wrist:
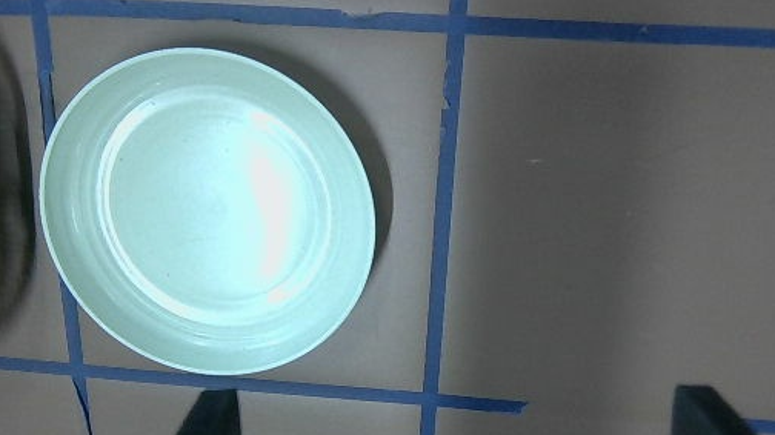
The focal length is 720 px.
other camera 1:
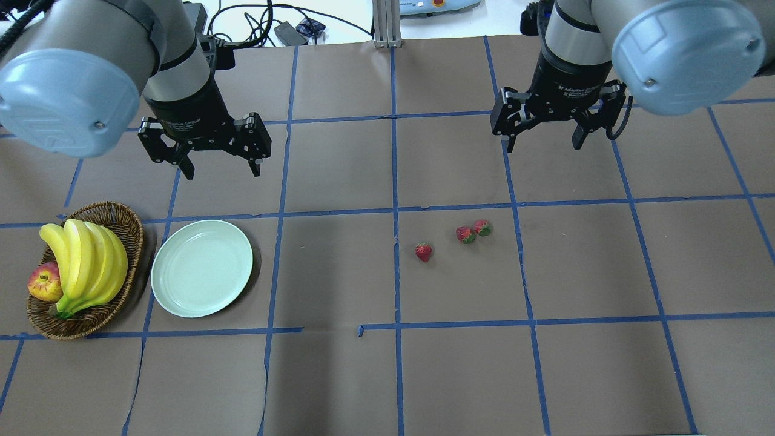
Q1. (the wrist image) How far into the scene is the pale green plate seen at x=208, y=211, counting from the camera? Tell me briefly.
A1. The pale green plate seen at x=208, y=211 is at a depth of 17.1 in.

